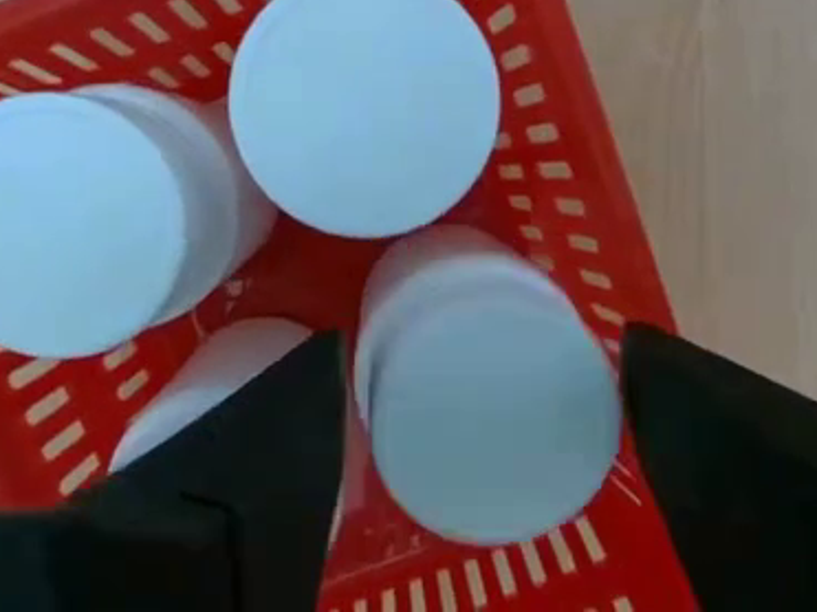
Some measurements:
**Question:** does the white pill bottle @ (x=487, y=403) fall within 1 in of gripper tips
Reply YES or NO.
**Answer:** YES

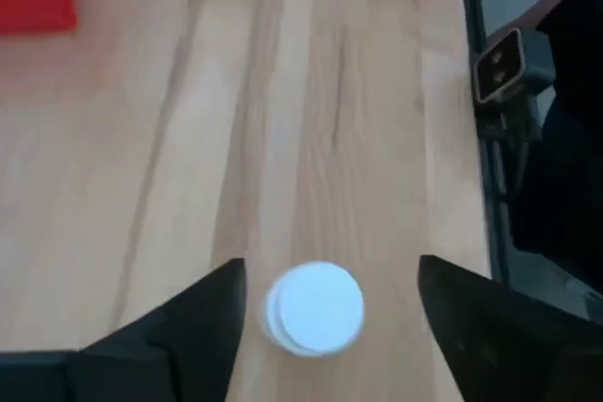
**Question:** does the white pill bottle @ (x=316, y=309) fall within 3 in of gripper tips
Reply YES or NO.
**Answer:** YES

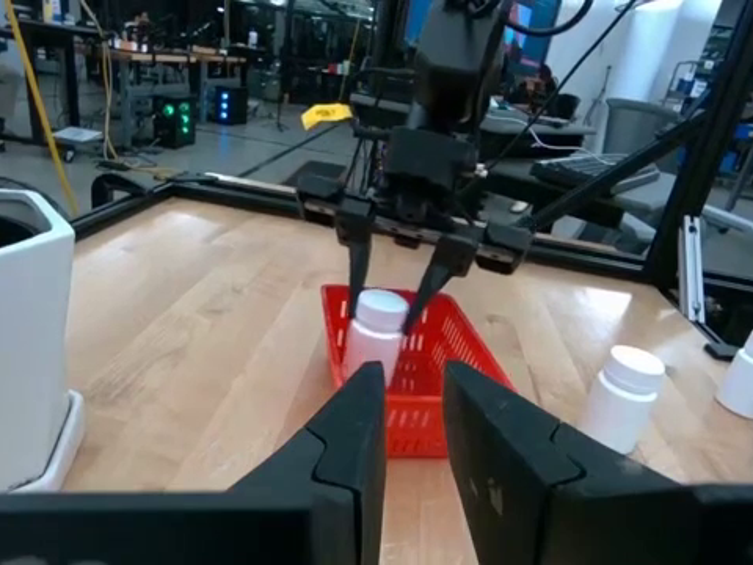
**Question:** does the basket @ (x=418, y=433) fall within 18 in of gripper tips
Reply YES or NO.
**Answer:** YES

